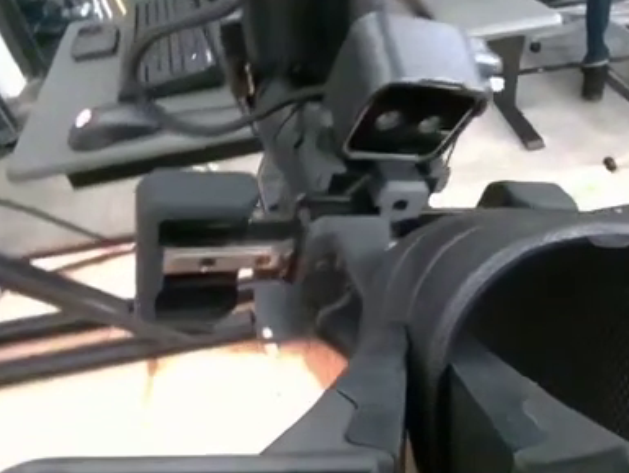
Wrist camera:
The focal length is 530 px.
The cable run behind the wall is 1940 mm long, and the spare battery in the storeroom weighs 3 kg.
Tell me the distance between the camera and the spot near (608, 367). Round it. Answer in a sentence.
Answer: It's roughly 14cm from the lens.
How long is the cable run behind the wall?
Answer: The cable run behind the wall is 1940 mm long.
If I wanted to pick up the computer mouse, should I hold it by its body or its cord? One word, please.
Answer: Body
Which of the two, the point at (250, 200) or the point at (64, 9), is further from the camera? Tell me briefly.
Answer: Farther: the point at (64, 9)
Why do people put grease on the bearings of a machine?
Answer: Grease reduces friction and wear between the moving parts.
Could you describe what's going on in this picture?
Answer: Dark mechanical parts, including a boxy housing and a wide curved opening, fill much of the view. Behind them is a grey desk with a keyboard and a mouse on it, standing on a pale floor. Part of someone's leg is visible near the top right corner.
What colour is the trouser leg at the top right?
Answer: Dark blue
